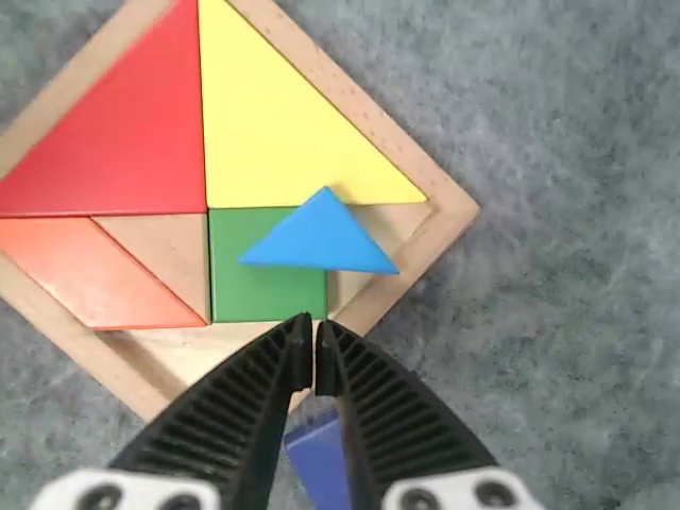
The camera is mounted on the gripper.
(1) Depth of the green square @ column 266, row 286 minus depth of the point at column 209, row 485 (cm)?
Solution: 7.6 centimeters
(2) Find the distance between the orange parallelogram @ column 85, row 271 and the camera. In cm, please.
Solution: 15.0 centimeters
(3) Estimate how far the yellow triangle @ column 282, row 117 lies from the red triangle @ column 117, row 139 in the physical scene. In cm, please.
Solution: 5.0 centimeters
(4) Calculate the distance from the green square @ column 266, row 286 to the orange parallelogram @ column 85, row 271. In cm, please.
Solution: 5.6 centimeters
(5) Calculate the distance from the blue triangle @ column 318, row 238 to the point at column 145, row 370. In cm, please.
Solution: 7.2 centimeters
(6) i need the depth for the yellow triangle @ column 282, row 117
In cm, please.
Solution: 15.0 centimeters
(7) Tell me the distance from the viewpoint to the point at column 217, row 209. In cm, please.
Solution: 15.0 centimeters
